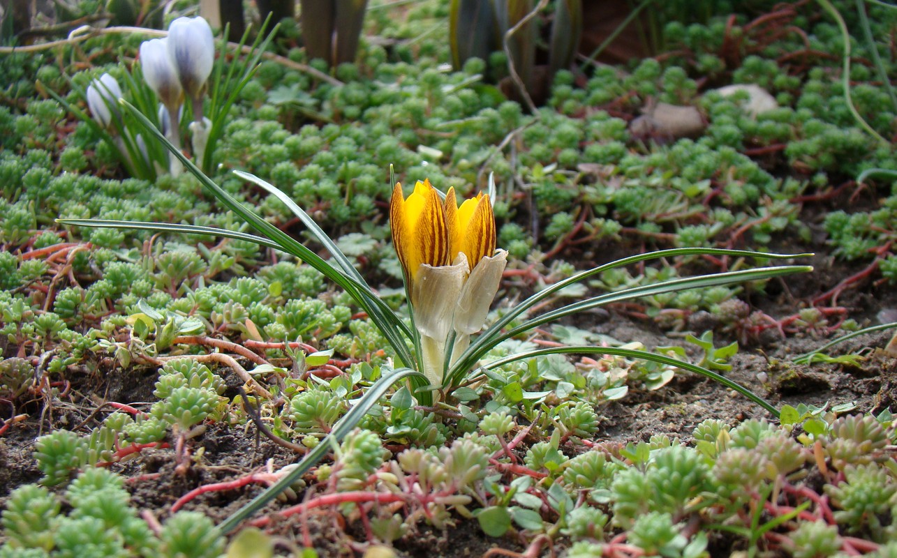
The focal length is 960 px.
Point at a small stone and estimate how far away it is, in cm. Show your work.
Location: (754, 100)
Endpoints: (720, 87), (777, 107)
Apparent span = sqrt((777 - 720)^2 + (107 - 87)^2) = 60 px
True span ≈ 3.6 cm
Depth = focal length * true span / apparent span = 960 * 3.6 / 60 = 57.6 cm
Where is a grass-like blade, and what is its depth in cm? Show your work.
Location: (586, 275)
Endpoints: (454, 366), (809, 254)
Apparent span = sqrt((809 - 454)^2 + (366 - 254)^2) = 372 px
True span ≈ 11.6 cm
Depth = focal length * true span / apparent span = 960 * 11.6 / 372 = 29.9 cm
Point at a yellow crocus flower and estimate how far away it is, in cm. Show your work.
Location: (445, 266)
Endpoints: (427, 180), (441, 381)
Apparent span = sqrt((441 - 427)^2 + (381 - 180)^2) = 201 px
True span ≈ 5.9 cm
Depth = focal length * true span / apparent span = 960 * 5.9 / 201 = 28.2 cm
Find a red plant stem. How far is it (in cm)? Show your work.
Location: (337, 501)
Endpoints: (249, 523), (445, 494)
Apparent span = sqrt((445 - 249)^2 + (523 - 494)^2) = 198 px
True span ≈ 5.1 cm
Depth = focal length * true span / apparent span = 960 * 5.1 / 198 = 24.7 cm
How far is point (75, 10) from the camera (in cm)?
52.9
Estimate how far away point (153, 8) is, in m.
0.563
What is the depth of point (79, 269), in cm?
37.6
